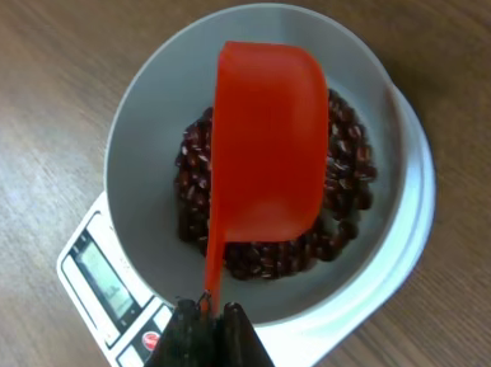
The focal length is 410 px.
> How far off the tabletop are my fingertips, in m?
0.135
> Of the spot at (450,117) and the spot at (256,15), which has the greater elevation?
spot at (256,15)
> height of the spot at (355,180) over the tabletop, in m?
0.047
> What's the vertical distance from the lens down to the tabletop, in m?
0.223
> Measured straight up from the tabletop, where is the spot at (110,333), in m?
0.017
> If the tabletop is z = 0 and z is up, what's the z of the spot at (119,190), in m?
0.083
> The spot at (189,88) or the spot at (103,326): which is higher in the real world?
spot at (189,88)
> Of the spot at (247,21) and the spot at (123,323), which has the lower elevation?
spot at (123,323)
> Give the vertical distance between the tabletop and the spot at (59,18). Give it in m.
0.000
